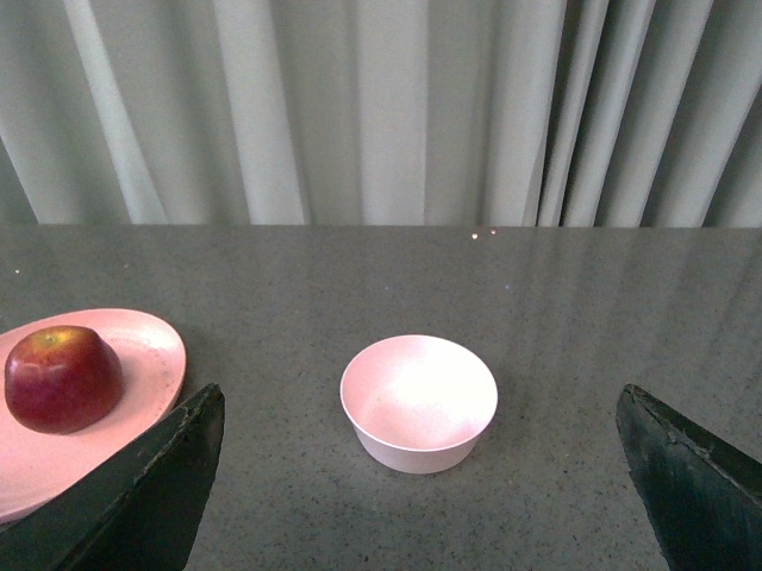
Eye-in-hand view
[request] Forward gap along the tool axis between gripper tips and the apple seen at (63, 376)?
1) 0.21 meters 2) 0.34 meters
[reply] 1
[request] how far to the bowl seen at (419, 403) from the fingertips
1) 0.34 meters 2) 0.16 meters
[reply] 1
[request] you're the gripper. is the plate seen at (149, 358) less than 0.2 meters from your fingertips?
1) No 2) Yes
[reply] 1
[request] To get my fingers lined up with the apple seen at (63, 376), which way and how far do I move sideways?
1) 0.26 meters to the left 2) 0.26 meters to the right
[reply] 1
